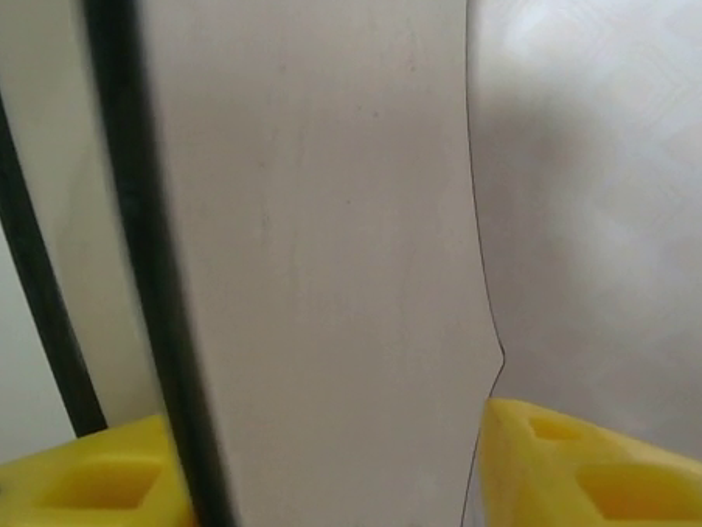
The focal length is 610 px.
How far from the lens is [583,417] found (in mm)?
413

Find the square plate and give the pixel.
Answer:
(320, 179)

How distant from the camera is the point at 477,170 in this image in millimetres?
368

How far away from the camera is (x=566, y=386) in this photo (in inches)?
16.06

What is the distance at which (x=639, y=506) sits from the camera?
2.86 inches

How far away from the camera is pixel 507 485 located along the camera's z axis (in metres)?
0.08

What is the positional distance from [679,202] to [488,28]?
14.3cm

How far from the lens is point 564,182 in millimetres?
350

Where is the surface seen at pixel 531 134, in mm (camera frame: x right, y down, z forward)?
(104, -74, 345)

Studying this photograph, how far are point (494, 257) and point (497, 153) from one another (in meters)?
0.07

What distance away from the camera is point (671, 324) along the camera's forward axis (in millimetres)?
361

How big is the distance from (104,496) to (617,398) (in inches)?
15.20

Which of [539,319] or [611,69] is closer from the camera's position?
[611,69]

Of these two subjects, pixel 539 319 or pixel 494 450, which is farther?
pixel 539 319

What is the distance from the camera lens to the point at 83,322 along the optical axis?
98 millimetres

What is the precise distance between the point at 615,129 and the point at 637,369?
15.5cm

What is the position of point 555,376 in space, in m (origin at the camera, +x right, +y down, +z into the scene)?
(0.137, 0.076, 0.408)

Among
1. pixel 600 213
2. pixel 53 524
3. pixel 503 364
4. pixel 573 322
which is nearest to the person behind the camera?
pixel 53 524
